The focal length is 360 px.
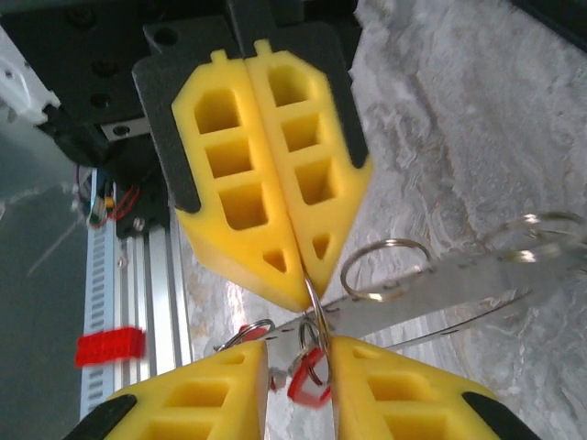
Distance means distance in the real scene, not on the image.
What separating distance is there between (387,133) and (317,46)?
0.34 m

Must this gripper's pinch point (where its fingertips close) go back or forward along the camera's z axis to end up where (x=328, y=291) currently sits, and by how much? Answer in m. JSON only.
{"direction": "forward", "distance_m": 0.258}

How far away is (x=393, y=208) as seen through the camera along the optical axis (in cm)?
37.0

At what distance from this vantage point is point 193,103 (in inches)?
3.25

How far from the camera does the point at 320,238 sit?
8.9cm

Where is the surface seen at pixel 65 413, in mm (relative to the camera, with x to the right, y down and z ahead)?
(-239, 202, 370)

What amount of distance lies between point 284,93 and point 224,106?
1.6cm

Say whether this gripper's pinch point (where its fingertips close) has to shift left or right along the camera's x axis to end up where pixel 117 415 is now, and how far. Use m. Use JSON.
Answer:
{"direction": "left", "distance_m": 0.030}

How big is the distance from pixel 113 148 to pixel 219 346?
0.26 meters

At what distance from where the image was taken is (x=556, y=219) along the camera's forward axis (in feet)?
1.05

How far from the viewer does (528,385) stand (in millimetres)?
275

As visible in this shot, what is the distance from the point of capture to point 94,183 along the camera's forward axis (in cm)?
50.0

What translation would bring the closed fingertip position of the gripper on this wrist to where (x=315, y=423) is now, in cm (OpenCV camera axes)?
(1.7, 13.8, 20.9)

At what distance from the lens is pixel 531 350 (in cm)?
28.5

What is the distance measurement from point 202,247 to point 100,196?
466 mm

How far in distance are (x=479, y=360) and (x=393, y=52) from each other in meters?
0.38

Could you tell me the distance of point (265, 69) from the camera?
86 millimetres

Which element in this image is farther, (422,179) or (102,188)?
(102,188)

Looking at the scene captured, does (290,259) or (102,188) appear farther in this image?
(102,188)

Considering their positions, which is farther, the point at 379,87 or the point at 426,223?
the point at 379,87

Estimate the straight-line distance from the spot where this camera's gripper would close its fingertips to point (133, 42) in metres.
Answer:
0.09

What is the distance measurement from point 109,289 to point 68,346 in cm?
7.6

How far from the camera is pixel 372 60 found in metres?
0.47

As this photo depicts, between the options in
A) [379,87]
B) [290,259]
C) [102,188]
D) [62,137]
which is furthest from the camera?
[102,188]

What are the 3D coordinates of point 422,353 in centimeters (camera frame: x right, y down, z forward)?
(10.9, 11.4, 30.5)

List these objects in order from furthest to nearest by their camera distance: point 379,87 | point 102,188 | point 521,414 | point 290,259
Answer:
1. point 102,188
2. point 379,87
3. point 521,414
4. point 290,259

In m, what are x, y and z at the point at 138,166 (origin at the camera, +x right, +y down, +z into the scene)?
(-0.197, -0.068, 0.451)
